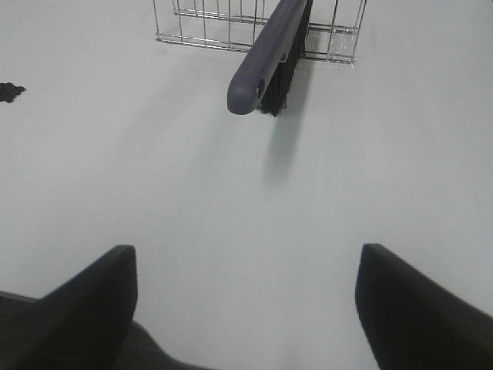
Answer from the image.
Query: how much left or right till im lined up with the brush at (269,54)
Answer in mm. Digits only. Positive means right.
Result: 27
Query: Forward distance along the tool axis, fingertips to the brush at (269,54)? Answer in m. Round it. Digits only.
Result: 0.27
